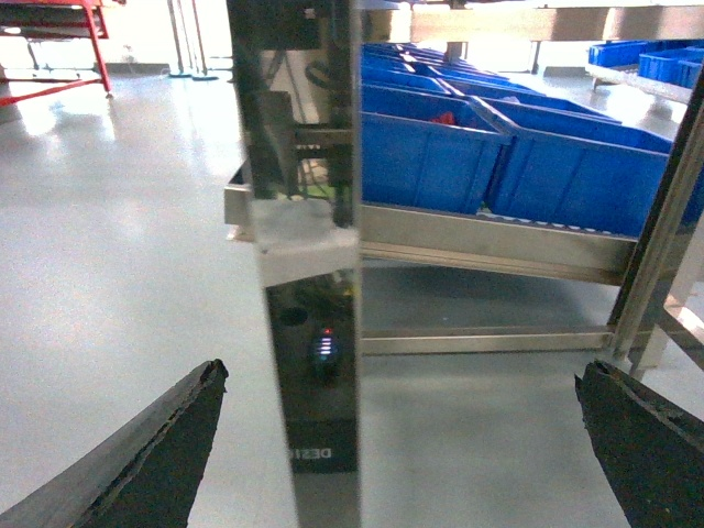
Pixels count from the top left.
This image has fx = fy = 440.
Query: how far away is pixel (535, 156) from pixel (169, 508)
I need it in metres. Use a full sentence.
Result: Taking depth into account, pixel (169, 508) and pixel (535, 156) are 0.86 m apart.
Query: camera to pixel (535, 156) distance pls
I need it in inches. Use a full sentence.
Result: Seen from the camera, pixel (535, 156) lies at a depth of 32 in.
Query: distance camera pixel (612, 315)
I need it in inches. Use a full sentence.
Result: From the viewpoint of this photo, pixel (612, 315) is 36 in away.
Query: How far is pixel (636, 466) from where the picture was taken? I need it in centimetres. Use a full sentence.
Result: Relative to the camera, pixel (636, 466) sits at a depth of 8 cm.
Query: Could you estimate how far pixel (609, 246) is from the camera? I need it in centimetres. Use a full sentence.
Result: The camera sees pixel (609, 246) at a depth of 85 cm.
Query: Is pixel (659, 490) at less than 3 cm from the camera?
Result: no
